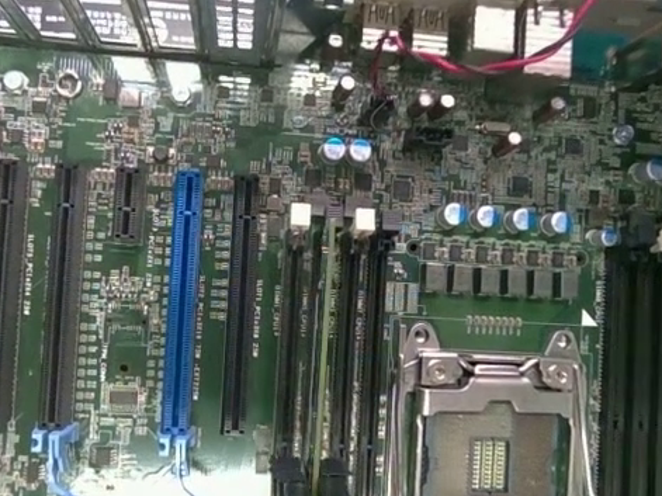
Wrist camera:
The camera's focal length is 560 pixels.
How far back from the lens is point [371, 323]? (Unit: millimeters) 204
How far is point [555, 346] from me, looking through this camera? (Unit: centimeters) 21.8
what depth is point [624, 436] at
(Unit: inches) 8.6
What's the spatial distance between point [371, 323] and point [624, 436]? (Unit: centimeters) 10.9
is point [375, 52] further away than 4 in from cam yes
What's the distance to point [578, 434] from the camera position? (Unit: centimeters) 21.5
